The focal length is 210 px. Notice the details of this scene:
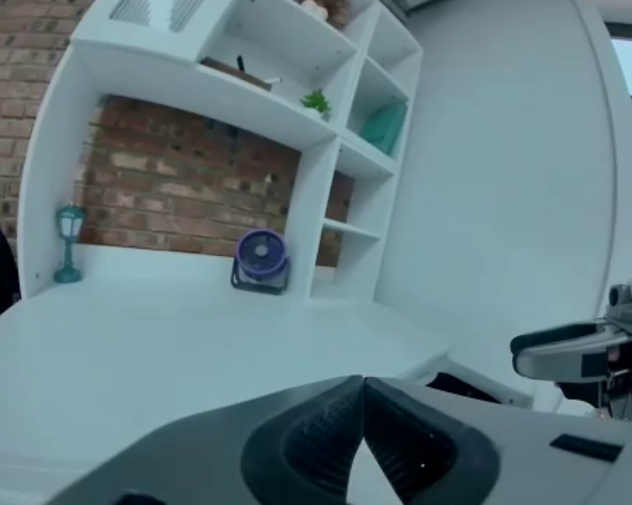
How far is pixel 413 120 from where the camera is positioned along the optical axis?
0.839 meters

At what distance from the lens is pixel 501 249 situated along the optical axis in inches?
20.22

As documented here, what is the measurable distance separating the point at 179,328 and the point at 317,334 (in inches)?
10.52

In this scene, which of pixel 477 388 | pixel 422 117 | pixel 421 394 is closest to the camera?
pixel 421 394

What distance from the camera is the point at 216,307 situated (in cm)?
48.0

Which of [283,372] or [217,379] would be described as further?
[283,372]

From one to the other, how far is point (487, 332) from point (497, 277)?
0.185 m

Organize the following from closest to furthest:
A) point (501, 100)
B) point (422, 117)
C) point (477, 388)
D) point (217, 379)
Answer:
point (217, 379), point (477, 388), point (501, 100), point (422, 117)

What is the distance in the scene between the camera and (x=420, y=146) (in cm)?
79.6

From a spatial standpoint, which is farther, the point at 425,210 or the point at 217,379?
the point at 425,210

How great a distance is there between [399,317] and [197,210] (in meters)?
0.760

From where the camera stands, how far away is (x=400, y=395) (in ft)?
0.240

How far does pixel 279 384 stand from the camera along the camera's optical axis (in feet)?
0.852

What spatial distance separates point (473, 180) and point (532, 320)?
0.513m

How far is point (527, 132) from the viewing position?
46.0 cm

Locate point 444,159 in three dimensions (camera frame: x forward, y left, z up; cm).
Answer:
(70.5, -48.1, 37.8)

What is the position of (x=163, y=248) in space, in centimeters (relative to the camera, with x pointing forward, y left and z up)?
(65.8, 50.2, 2.1)

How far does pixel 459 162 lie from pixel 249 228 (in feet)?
2.708

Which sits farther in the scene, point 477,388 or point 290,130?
point 290,130

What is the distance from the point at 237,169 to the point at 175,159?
208mm

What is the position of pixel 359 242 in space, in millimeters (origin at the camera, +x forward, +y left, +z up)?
(833, -171, 41)

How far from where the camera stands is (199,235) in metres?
0.718

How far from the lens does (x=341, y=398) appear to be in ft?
0.254
